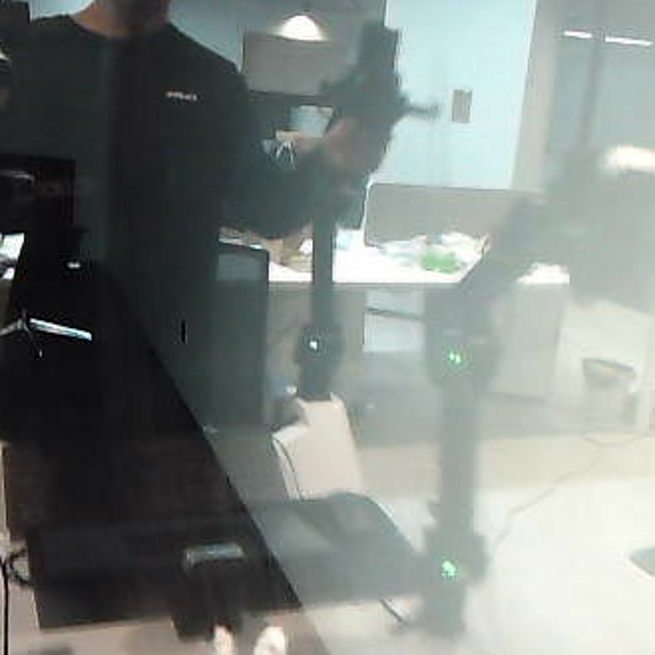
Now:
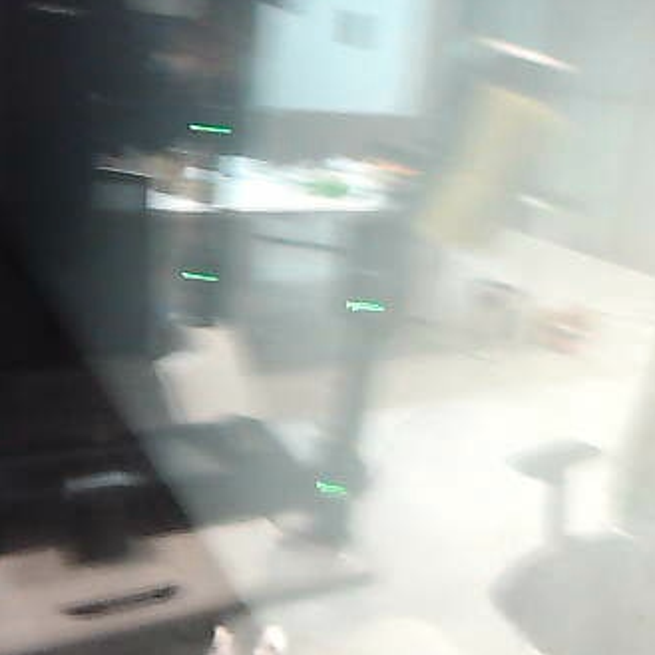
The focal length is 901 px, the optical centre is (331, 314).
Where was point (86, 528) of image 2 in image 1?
[201, 601]
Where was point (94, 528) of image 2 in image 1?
[208, 601]
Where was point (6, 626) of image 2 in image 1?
out of view
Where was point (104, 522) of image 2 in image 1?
[217, 593]
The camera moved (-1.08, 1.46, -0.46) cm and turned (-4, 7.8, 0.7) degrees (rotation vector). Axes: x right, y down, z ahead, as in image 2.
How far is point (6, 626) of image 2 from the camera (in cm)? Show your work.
In image 1: out of view, so can't triangulate
Depth ≈ 105.4 cm
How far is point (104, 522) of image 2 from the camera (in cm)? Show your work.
In image 1: (217, 593)
Lens distortion: small
Without the rotation = (217, 593) rotated by (4, -7.8, -0.7) degrees = (96, 534)
Parallax in y = 534 - 522 = 12 px
Pixels from centre = 534 - 314 = 220 px
Depth = (focal length × move down - pixels from centre × move ahead) / parallax = (901 × 1.46 - 220 × (-0.46)) / 12 = (1315.46 - (-101.2)) / 12 = 1416.66 / 12 = 118.1 cm
